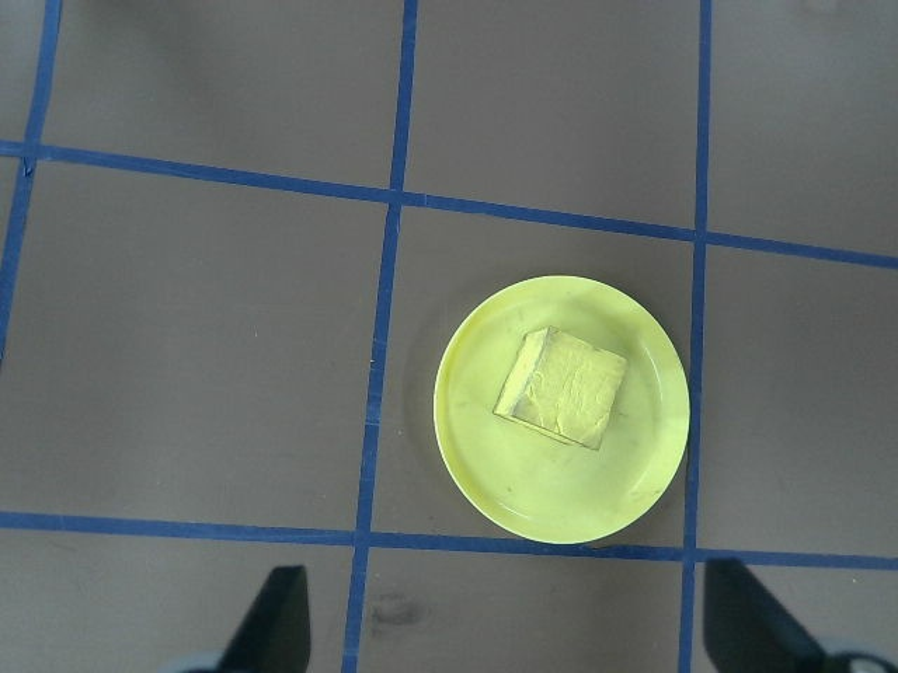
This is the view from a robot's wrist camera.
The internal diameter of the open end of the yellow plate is 6.9 inches.
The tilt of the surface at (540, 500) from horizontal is 5 deg.
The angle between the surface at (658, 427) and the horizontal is 22 deg.
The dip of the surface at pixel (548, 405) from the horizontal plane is 1 deg.
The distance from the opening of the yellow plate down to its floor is 0.5 inches.
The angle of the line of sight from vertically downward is 11 deg.
